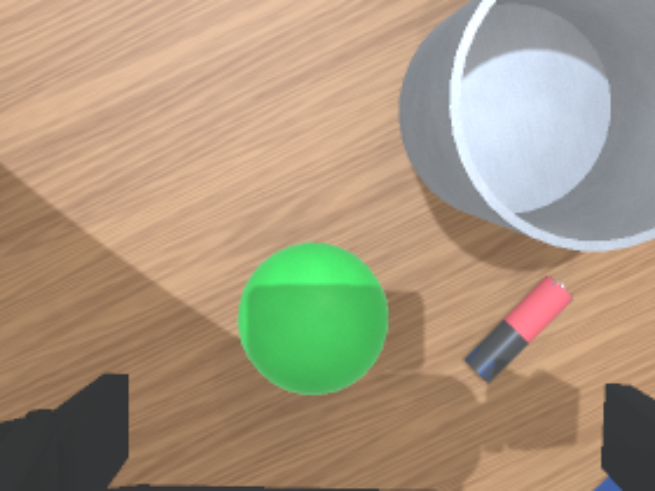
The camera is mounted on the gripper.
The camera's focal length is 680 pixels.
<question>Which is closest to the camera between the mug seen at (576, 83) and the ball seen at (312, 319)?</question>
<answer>It's the ball.</answer>
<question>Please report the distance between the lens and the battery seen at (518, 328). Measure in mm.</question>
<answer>281mm.</answer>
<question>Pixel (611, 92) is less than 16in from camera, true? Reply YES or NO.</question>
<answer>YES</answer>
